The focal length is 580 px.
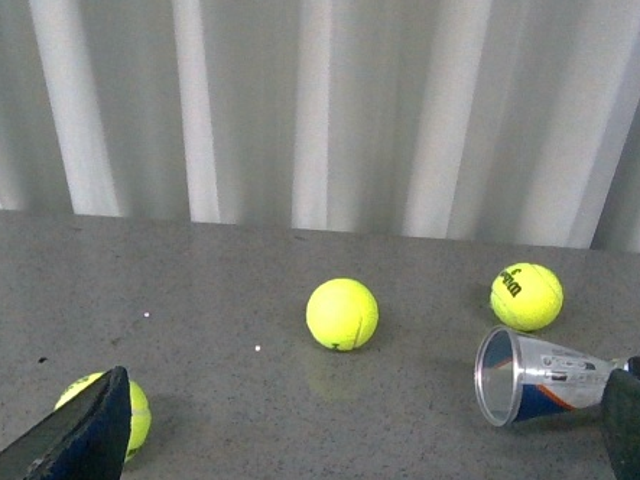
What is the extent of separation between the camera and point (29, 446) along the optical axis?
7.5cm

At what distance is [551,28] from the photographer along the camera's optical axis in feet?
2.152

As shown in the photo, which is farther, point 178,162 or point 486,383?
point 178,162

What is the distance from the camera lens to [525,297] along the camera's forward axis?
22.49 inches

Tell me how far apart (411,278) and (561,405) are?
29.1 centimetres

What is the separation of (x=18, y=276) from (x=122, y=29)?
30.6 centimetres

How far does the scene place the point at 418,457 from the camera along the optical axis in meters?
0.440

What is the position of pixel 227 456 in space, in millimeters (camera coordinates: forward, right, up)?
(430, -71, -165)

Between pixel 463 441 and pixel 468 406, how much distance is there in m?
0.042

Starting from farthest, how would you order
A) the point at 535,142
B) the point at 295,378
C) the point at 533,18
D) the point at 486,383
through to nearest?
the point at 535,142 > the point at 533,18 > the point at 295,378 > the point at 486,383

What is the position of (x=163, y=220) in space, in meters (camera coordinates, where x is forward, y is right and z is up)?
(0.773, -0.210, 0.026)

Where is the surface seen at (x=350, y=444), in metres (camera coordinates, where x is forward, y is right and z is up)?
(0.448, 0.024, -0.162)

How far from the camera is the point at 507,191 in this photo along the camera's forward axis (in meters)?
0.757

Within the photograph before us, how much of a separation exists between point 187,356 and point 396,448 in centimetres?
21.0

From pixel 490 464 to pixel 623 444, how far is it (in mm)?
380

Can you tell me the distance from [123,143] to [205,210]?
13.3 centimetres

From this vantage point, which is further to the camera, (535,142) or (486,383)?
(535,142)

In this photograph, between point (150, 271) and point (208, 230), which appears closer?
point (150, 271)

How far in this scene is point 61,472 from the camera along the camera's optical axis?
0.074 meters

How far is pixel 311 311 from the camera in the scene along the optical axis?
0.540 m

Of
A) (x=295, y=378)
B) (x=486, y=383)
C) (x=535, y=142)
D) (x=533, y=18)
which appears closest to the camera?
(x=486, y=383)

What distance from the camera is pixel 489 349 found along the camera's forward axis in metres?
0.462

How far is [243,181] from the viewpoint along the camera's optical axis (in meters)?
0.754
